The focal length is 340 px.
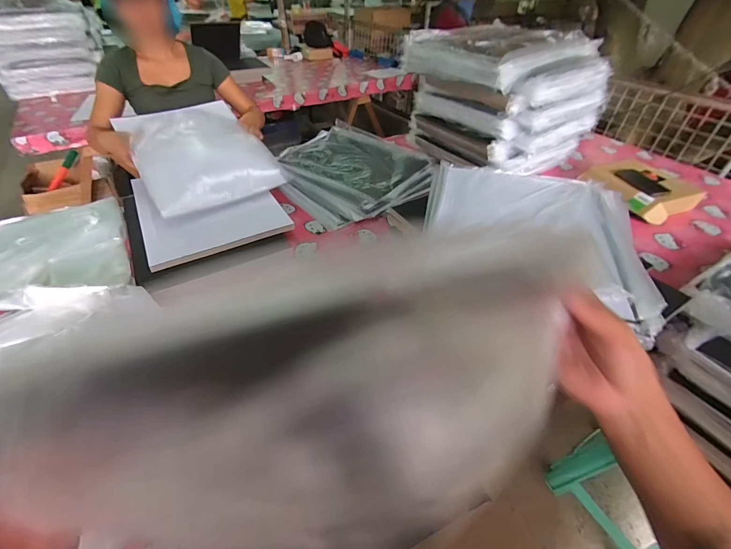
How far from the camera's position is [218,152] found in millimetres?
1056

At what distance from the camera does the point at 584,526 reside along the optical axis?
126.3cm

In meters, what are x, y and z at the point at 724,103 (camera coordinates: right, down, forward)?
(1.433, -0.681, 1.349)

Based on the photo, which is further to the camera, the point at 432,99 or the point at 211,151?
the point at 432,99

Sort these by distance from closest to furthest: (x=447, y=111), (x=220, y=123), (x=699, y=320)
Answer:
(x=699, y=320), (x=220, y=123), (x=447, y=111)

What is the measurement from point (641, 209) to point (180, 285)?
1408 mm

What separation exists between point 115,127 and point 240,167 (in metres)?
0.52

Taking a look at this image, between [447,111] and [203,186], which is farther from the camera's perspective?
[447,111]

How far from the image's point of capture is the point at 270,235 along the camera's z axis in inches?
39.52

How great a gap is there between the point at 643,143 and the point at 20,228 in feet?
8.07

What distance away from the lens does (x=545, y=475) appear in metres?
1.38

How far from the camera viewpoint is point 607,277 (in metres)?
0.68

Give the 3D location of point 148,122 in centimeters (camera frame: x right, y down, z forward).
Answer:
(-68.0, -47.6, 105.8)

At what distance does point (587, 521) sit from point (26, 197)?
10.442 feet

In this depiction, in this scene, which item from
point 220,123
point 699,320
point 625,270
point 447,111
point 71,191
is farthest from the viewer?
point 71,191

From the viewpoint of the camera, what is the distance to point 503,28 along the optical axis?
1333 millimetres

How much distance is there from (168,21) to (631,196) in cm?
173.5

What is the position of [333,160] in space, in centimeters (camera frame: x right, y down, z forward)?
(-12.9, -45.8, 136.1)

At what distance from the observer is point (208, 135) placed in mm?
1079

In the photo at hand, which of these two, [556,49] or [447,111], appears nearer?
[556,49]

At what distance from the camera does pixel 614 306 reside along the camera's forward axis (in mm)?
614

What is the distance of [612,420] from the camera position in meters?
0.29

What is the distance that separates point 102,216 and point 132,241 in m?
0.24
